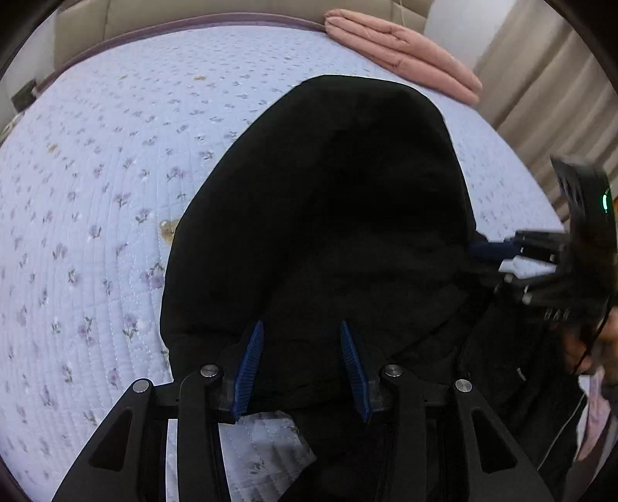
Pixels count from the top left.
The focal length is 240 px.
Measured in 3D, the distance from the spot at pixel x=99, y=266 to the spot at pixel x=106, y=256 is 1 centimeter.
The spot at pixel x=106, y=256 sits 14 centimeters from the camera.
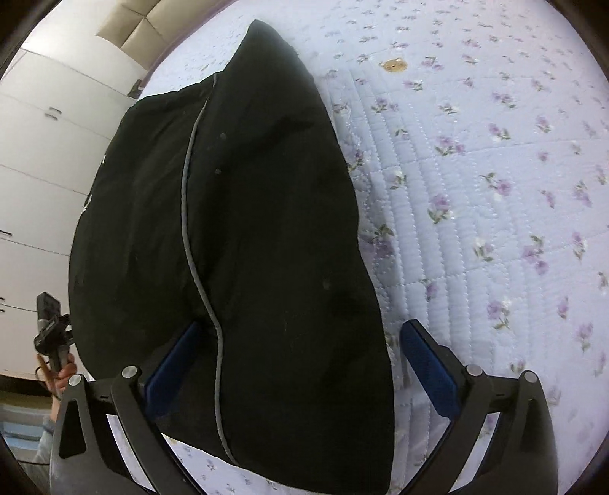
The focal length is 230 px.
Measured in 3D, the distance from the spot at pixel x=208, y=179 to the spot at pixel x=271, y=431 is 14 centimeters.
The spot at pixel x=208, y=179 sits 12 centimeters from the camera.
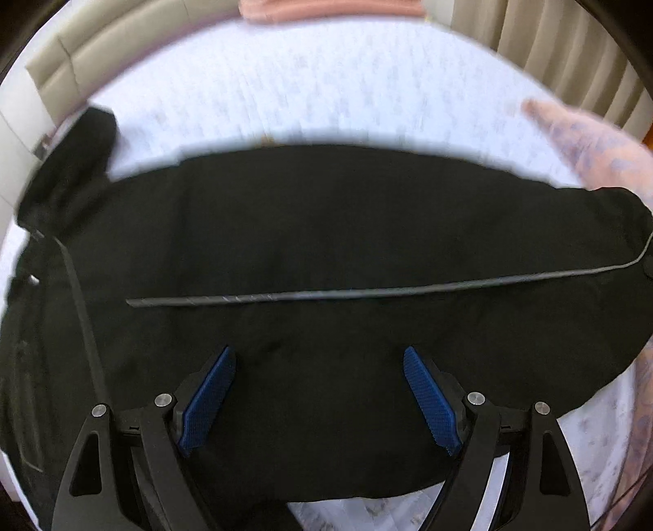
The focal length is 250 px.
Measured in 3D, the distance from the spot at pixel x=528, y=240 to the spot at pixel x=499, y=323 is 8 centimeters.
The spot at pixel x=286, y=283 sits 14 centimeters from the camera.
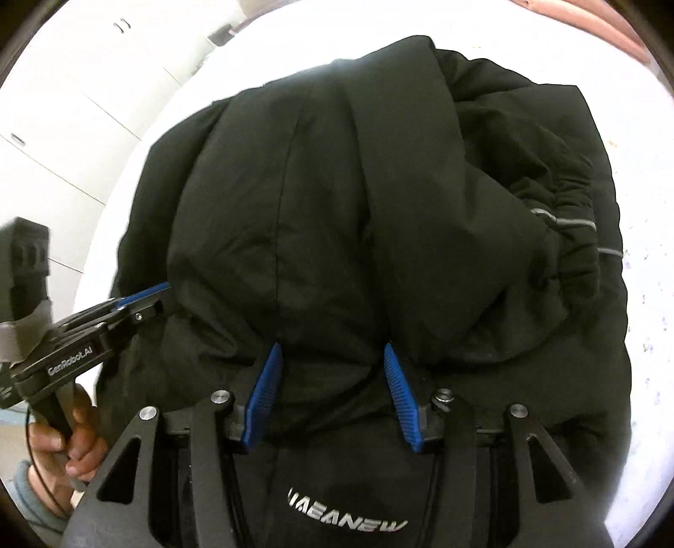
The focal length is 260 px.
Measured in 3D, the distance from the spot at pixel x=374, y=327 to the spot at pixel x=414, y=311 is 2 centimeters.
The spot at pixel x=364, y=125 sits 9 centimeters from the camera.
